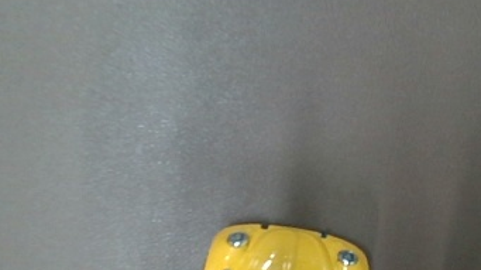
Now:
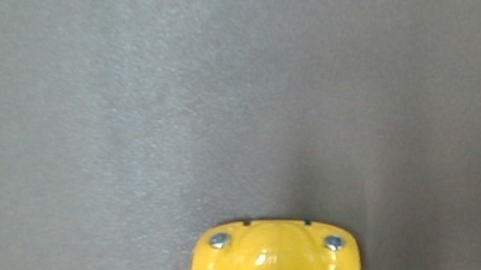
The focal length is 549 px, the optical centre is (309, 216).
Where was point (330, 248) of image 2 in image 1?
moved
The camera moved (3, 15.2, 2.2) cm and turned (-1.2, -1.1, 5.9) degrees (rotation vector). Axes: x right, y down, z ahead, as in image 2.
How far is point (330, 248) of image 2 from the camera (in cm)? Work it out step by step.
Match in image 1: it moved, so can't triangulate
Depth by eye ≈ 14.6 cm
